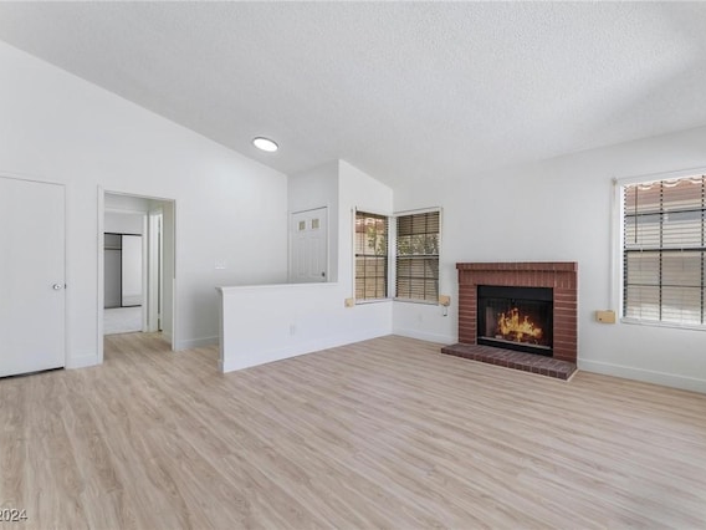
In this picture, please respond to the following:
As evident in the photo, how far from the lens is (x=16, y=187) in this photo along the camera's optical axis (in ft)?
12.2

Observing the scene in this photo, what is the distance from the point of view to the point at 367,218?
5628mm

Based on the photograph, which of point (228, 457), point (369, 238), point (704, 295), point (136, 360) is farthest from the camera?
point (369, 238)

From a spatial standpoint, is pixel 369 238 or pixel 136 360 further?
pixel 369 238

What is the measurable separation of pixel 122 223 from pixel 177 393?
7.75 metres

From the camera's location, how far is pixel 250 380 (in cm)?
362

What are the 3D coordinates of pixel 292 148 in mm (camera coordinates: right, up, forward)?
(-835, 1612, 4918)

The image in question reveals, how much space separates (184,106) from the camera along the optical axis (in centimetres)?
428

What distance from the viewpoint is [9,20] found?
3.28 metres

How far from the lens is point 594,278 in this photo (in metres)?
3.86

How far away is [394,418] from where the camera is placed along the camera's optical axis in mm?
2727

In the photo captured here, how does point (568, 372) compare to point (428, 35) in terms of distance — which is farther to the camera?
point (568, 372)

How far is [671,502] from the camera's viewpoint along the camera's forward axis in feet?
5.83

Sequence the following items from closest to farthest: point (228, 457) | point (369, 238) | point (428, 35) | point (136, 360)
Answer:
point (228, 457)
point (428, 35)
point (136, 360)
point (369, 238)

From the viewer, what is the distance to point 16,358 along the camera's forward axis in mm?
3742

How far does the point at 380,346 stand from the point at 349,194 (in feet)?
7.38

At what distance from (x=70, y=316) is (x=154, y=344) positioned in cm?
136

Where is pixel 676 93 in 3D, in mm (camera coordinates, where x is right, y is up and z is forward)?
(2644, 1395, 2881)

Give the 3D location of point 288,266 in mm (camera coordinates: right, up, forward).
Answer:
(-1089, -33, 6035)

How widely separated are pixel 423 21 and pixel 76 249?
4.30 m

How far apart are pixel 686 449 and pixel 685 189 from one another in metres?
2.47

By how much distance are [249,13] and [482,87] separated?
2036 millimetres
